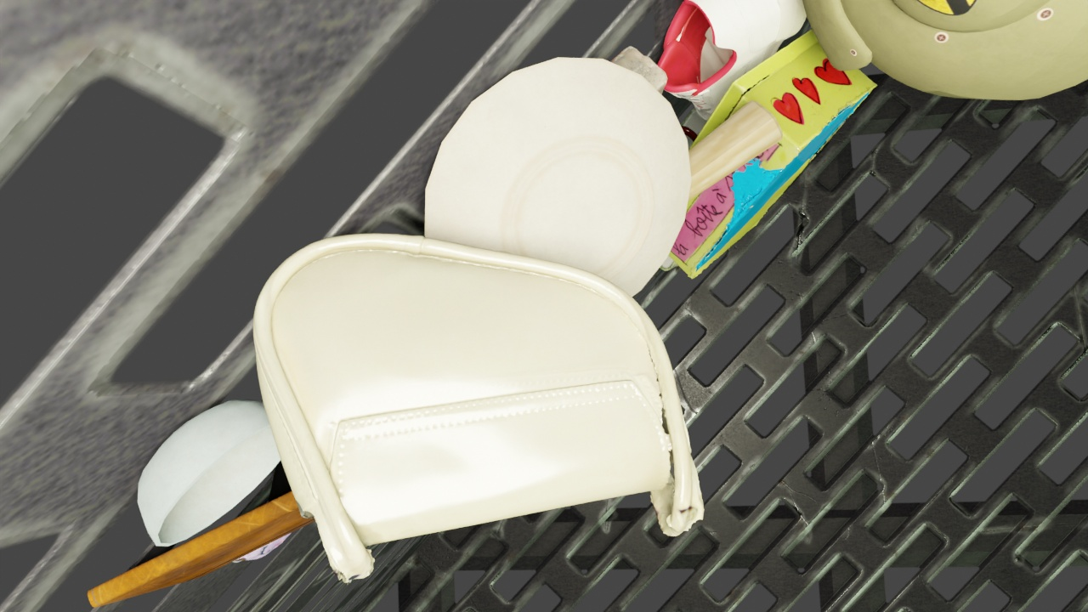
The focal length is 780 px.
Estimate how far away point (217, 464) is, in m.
0.467
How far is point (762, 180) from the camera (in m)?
0.663
